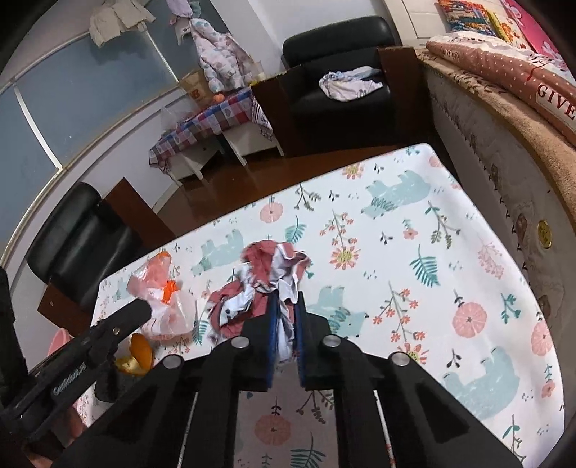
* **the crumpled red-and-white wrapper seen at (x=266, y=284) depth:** 4.9in.
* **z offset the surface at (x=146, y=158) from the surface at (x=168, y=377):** 64.6in.
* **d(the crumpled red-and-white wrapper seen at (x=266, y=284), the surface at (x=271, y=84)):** 48.3in.
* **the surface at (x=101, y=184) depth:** 52.2in.
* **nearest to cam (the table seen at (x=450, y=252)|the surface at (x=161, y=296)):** The table seen at (x=450, y=252).
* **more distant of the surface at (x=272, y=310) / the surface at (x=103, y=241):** The surface at (x=103, y=241).
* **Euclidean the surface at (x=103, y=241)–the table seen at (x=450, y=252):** 63.9in.
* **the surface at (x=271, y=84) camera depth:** 38.2in.
